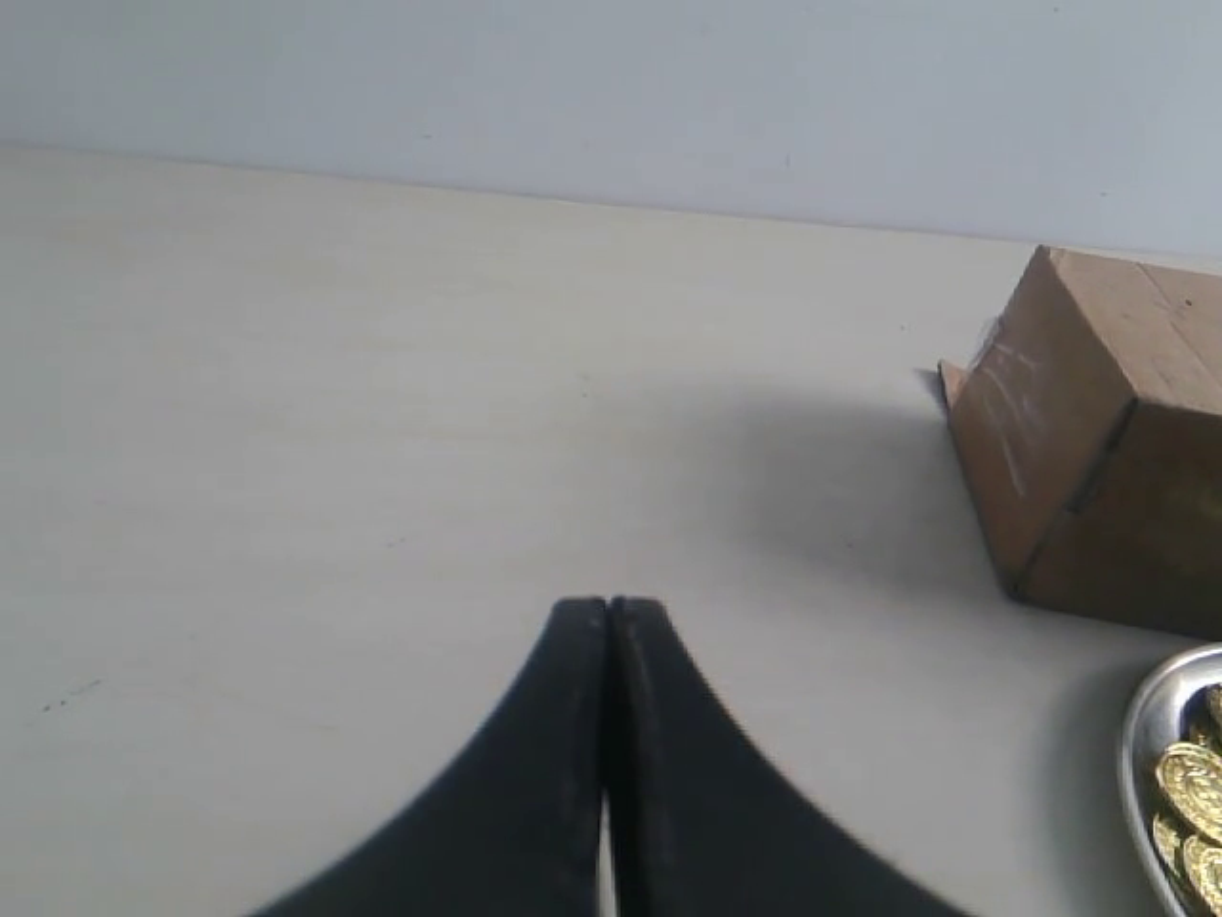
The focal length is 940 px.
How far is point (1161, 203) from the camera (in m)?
0.726
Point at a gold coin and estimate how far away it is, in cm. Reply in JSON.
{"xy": [1190, 768], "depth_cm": 32.3}
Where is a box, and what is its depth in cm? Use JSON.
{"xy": [1089, 402], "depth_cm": 36.4}
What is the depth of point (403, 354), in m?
0.487
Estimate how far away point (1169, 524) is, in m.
0.363
